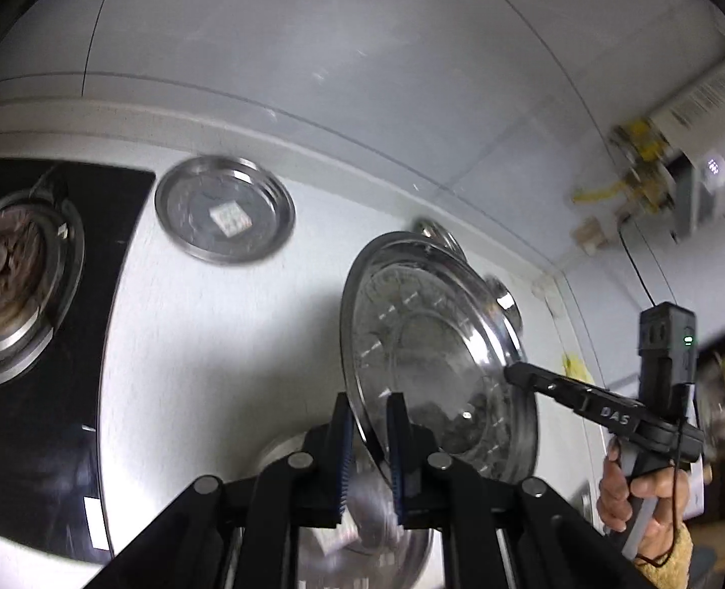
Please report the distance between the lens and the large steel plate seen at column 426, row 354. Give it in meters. 0.173
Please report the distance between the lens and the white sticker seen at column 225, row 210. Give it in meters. 0.329
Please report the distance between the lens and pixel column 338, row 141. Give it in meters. 0.399
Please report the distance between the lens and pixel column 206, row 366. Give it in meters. 0.238
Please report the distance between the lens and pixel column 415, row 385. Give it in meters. 0.157
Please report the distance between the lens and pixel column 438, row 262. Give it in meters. 0.210
